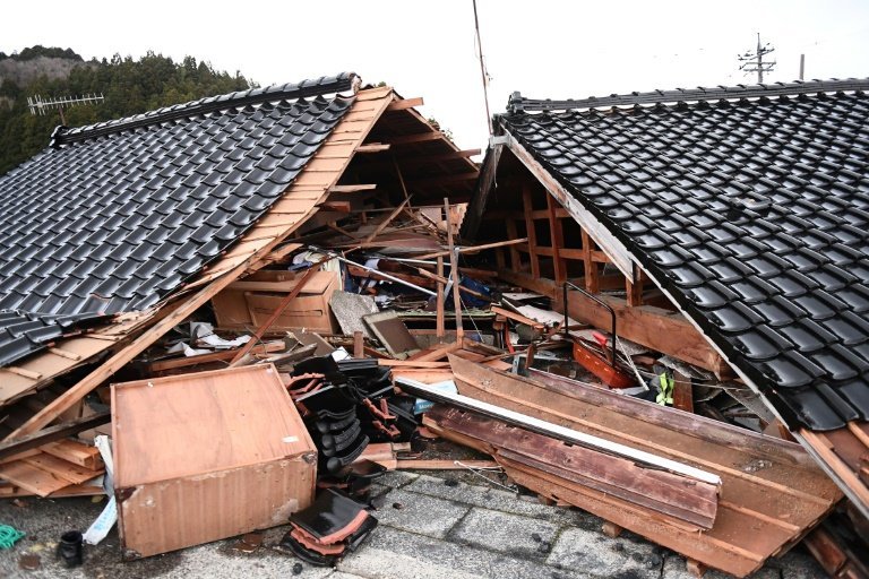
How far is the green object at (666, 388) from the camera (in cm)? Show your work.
Endpoints: (665, 371), (664, 406)
True size: about 34.4 cm
Size in the image = sqrt((665 - 664)^2 + (406 - 371)^2) = 35 px
Focal length: about 630 px
Distance from the camera = focal length * true size / size in the image = 630 * 34.4 / 35 = 619.2 cm
